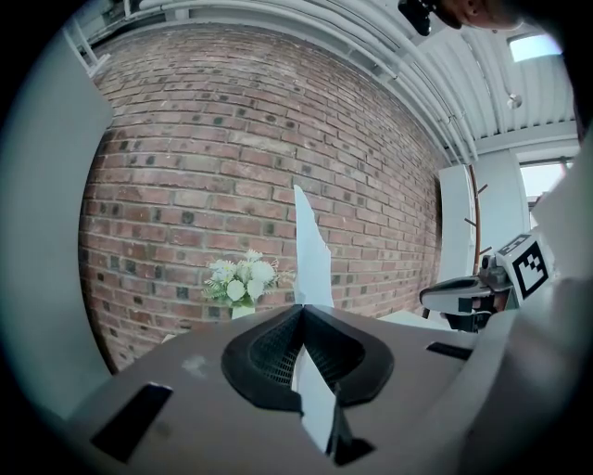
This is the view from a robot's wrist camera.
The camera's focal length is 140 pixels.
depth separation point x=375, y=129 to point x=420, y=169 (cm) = 20.5
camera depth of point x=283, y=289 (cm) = 46.8
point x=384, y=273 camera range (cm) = 67.1
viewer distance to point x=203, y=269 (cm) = 37.3
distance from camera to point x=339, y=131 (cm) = 54.6
